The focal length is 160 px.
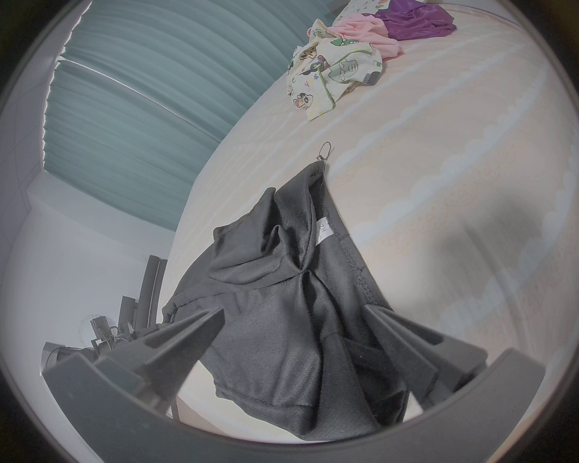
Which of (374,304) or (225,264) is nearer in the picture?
(374,304)

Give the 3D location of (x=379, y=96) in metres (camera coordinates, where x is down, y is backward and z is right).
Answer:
(-0.168, -0.141, 0.112)

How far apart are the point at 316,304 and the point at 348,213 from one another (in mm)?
74

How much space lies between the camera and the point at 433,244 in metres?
0.072

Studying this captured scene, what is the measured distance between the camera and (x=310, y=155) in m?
0.185

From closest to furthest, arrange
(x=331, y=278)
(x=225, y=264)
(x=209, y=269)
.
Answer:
(x=331, y=278), (x=225, y=264), (x=209, y=269)

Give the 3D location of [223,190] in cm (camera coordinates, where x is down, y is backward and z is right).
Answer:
(-10.9, -39.3, -17.7)

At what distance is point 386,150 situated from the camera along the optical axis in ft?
0.376

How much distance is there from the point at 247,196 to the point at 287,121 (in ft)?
0.608

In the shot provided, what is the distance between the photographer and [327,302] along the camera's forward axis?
9.8 cm

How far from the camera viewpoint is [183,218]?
2.676 feet

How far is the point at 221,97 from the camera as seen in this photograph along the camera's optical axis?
104.3 centimetres

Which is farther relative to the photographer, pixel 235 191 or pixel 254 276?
pixel 235 191

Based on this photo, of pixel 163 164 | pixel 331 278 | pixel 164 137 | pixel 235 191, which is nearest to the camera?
pixel 331 278

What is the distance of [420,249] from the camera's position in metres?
0.076

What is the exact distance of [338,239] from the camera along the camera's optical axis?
115 millimetres

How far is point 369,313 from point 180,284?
1.336ft

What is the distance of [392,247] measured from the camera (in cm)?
8.9

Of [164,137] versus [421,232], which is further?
[164,137]

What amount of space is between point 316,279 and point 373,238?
50 millimetres

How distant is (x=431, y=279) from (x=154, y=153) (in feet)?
6.719

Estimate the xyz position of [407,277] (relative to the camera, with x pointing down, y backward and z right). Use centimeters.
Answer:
(2.7, -7.6, 6.9)

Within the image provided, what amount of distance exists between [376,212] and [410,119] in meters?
0.104
